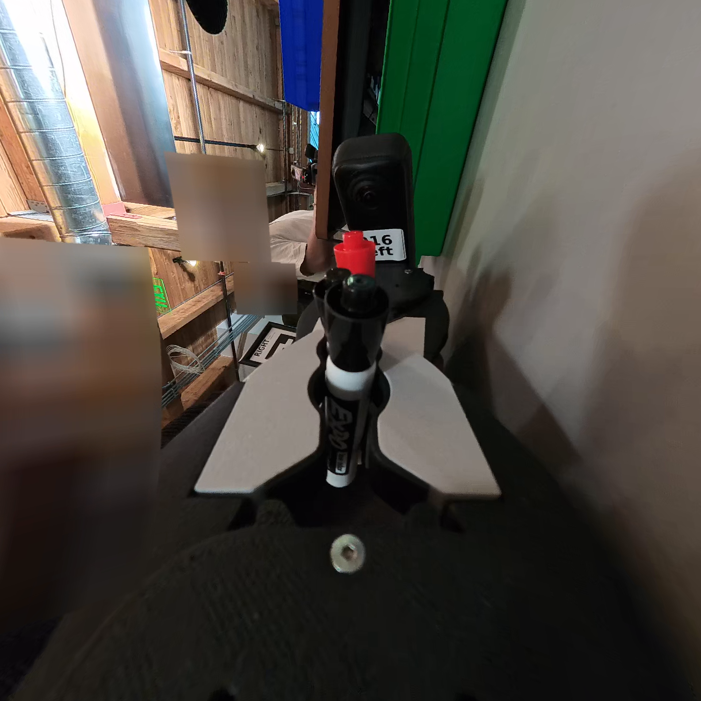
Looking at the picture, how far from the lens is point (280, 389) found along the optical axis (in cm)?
9.2

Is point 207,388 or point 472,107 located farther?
point 207,388

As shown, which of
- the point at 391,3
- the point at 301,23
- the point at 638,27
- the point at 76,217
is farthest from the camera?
the point at 76,217

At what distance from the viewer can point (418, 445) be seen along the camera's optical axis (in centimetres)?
7.5

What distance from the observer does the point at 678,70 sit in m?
0.07

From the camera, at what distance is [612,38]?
98mm

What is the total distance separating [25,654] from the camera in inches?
7.73

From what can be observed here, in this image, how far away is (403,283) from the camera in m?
0.21

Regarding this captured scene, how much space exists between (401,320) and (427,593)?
0.15m

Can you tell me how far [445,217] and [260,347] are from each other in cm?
82.1

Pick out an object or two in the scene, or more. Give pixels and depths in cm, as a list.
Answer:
- black marker (352, 341): 8.4 cm
- green panel (436, 114): 31.0 cm
- red cap (354, 254): 10.6 cm

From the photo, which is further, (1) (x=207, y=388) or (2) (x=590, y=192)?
(1) (x=207, y=388)

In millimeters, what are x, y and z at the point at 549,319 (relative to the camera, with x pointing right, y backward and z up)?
(72, -106, 11)

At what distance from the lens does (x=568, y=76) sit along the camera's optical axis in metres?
0.12

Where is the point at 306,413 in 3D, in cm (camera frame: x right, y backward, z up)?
(-1.3, -8.4, -1.8)

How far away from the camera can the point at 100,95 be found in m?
1.92

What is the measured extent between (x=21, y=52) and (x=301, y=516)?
2.46 meters

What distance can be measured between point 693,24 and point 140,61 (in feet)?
9.29
